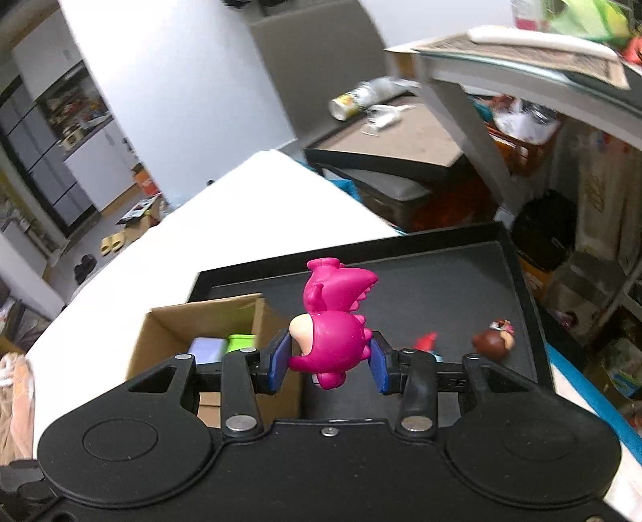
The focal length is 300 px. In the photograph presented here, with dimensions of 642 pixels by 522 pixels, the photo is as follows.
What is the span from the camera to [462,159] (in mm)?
423

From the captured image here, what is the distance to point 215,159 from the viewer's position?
149.5cm

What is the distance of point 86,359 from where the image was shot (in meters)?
0.42

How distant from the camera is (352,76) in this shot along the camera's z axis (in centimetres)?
74.5

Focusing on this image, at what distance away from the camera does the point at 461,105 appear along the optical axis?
0.946ft

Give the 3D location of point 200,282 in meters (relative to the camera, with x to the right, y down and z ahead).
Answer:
(-0.189, 0.024, 0.405)

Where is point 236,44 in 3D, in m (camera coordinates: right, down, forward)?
(-0.486, -1.142, 1.178)

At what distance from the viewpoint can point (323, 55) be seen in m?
0.69

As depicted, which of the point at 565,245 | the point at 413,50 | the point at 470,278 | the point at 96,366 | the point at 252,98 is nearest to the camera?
the point at 413,50

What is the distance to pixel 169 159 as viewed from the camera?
1.35 m

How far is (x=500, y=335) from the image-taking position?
0.23m

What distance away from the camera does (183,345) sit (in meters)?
0.32

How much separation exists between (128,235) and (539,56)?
71.50 inches

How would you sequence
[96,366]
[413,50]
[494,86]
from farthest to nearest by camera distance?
[96,366] → [413,50] → [494,86]

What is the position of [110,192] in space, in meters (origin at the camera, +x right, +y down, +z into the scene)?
(-2.017, -0.674, 2.139)

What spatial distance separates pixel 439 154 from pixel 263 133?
1.32 metres

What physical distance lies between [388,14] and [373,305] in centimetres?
86.8

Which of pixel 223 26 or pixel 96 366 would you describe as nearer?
pixel 96 366

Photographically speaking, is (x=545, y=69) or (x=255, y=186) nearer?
(x=545, y=69)

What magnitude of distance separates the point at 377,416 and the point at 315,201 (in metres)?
0.35

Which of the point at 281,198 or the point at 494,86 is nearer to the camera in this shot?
the point at 494,86

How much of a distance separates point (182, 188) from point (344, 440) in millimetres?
1714

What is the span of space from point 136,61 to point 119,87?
15.1cm
